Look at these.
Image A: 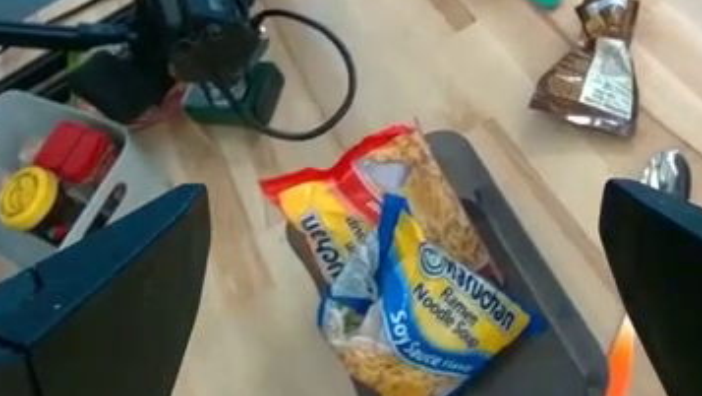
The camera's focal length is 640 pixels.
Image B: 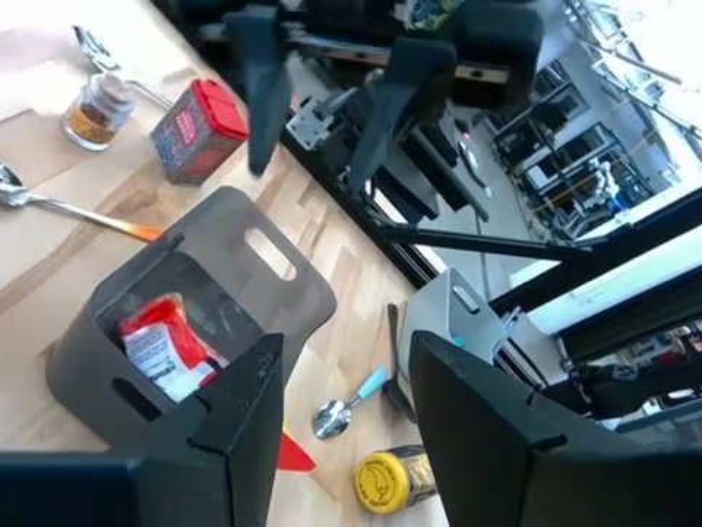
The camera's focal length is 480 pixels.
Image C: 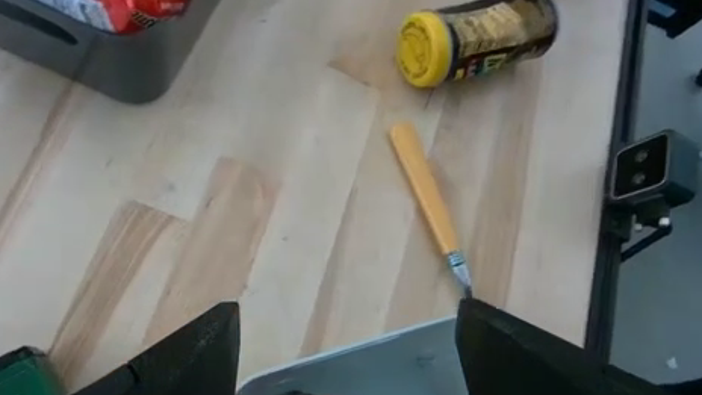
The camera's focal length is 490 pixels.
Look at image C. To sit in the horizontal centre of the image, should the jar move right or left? left
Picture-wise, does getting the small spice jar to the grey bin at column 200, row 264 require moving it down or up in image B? down
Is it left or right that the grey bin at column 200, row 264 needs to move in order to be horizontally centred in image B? right
